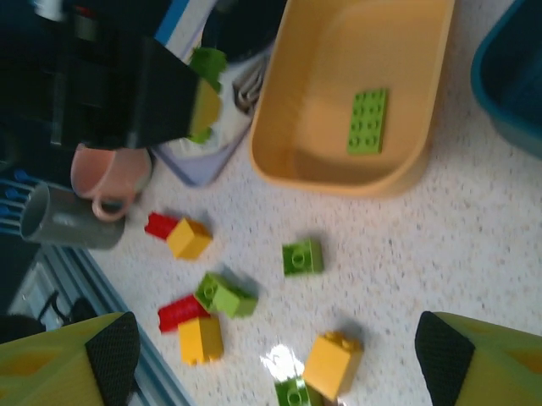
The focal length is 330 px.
- If the red lego at x=185, y=309 shifted slightly right in the frame, would the horizontal distance between the red lego at x=185, y=309 and the yellow lego at x=335, y=355 shrink?
- yes
- In a depth map where nearer surfaces are rendered brighter, which of the yellow lego at x=335, y=355 or the red lego at x=185, y=309 would appear brighter?
- the yellow lego
- If the red lego at x=185, y=309 and the green brick at x=294, y=392 swapped places, which one would move leftward in the picture, the green brick at x=294, y=392 or the red lego at x=185, y=309?
- the green brick
- If the two vertical halves of the frame changed places, would the green square lego at x=369, y=103 be found to the left of the centre line?
- yes
- To make the red lego at x=185, y=309 as far from the camera as the yellow lego at x=335, y=355, which way would the red lego at x=185, y=309 need to move, toward the camera or away from the camera?
- toward the camera
- Would cropping away the right half of the photo leave the green square lego at x=369, y=103 in it?
- no
